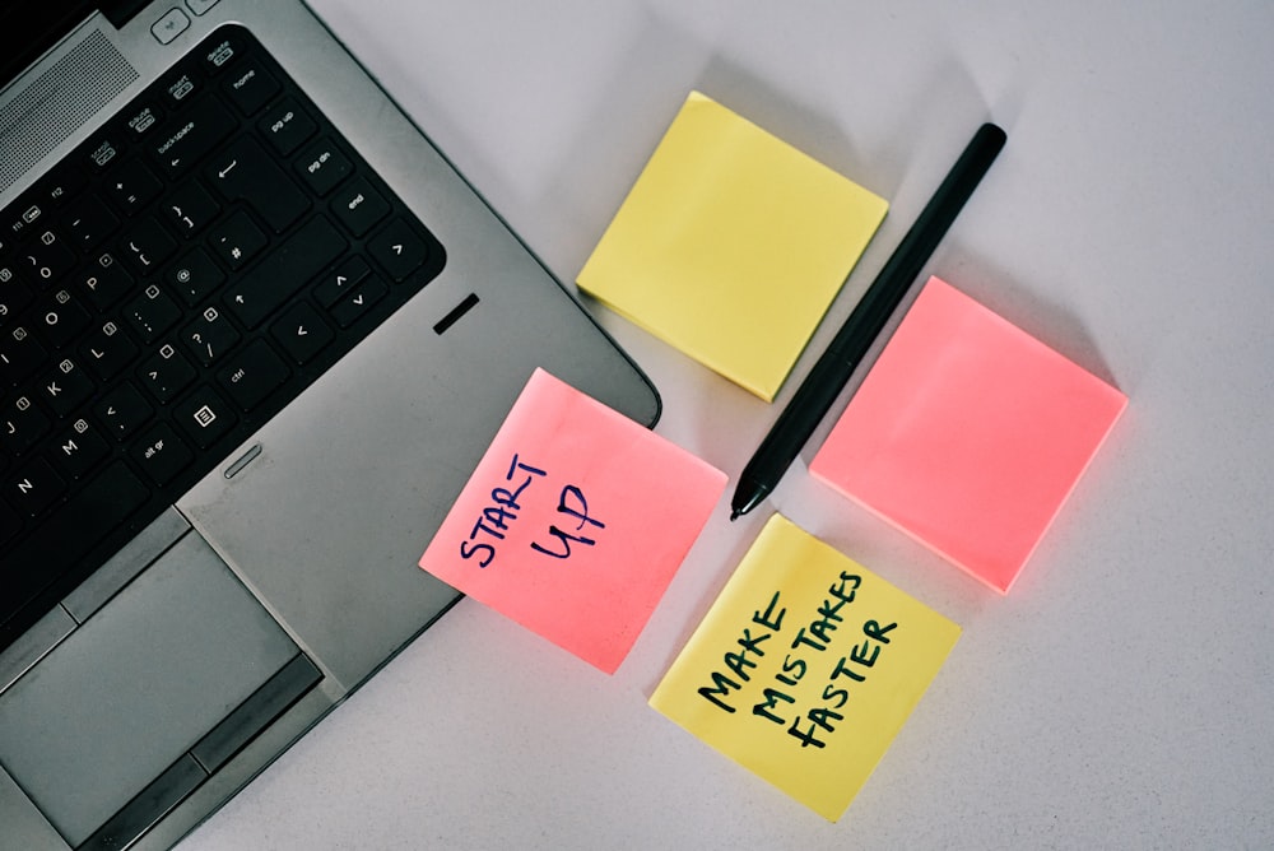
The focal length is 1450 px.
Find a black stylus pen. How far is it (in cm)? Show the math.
Location: (864, 326)
Opposite edges: (730, 517), (998, 128)
Span in the image = sqrt((998 - 730)**2 + (517 - 128)**2) = 472 px
Actual span ~ 15.8 cm
Depth = focal length * actual span / span in the image = 1450 * 15.8 / 472 = 48.5 cm
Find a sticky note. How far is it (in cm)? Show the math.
Location: (968, 433)
Opposite edges: (836, 426), (1101, 443)
Span in the image = sqrt((1101 - 836)**2 + (443 - 426)**2) = 266 px
Actual span ~ 8.8 cm
Depth = focal length * actual span / span in the image = 1450 * 8.8 / 266 = 48.0 cm
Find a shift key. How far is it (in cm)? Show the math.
Location: (284, 271)
Opposite edges: (233, 314), (335, 228)
Span in the image = sqrt((335 - 233)**2 + (314 - 228)**2) = 133 px
Actual span ~ 4.3 cm
Depth = focal length * actual span / span in the image = 1450 * 4.3 / 133 = 46.9 cm
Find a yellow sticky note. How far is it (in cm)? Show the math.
Location: (731, 245)
Opposite edges: (617, 311), (846, 178)
Span in the image = sqrt((846 - 617)**2 + (311 - 178)**2) = 265 px
Actual span ~ 8.9 cm
Depth = focal length * actual span / span in the image = 1450 * 8.9 / 265 = 48.7 cm
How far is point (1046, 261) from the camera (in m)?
0.49
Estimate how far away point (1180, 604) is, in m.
0.48
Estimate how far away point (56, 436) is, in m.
0.47
